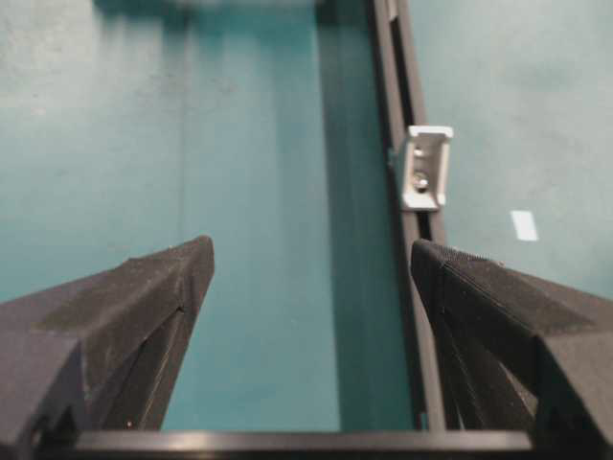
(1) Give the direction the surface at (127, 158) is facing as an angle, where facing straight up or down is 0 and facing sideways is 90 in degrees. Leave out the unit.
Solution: 0
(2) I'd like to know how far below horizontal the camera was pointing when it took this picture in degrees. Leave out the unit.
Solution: 60
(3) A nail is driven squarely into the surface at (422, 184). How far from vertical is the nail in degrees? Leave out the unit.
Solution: 12
